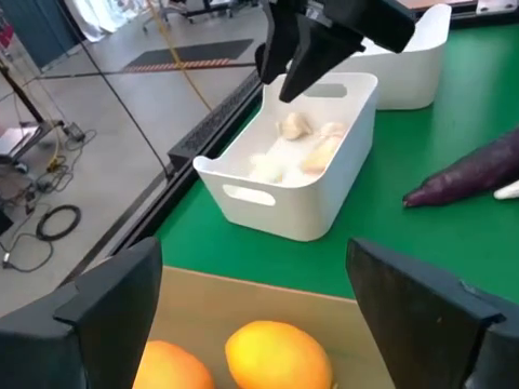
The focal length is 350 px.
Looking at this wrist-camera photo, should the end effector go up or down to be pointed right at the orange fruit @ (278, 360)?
Down.

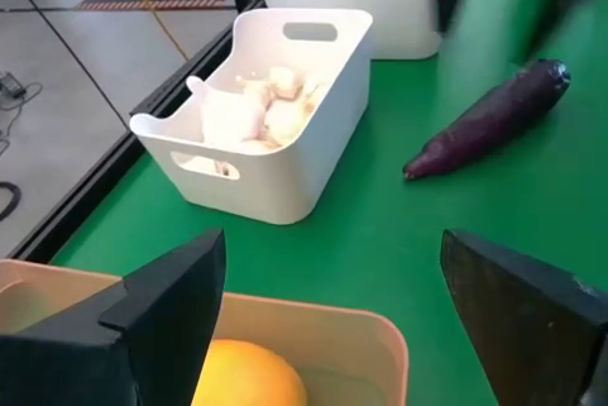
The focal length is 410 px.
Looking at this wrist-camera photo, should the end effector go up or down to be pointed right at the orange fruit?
Down.

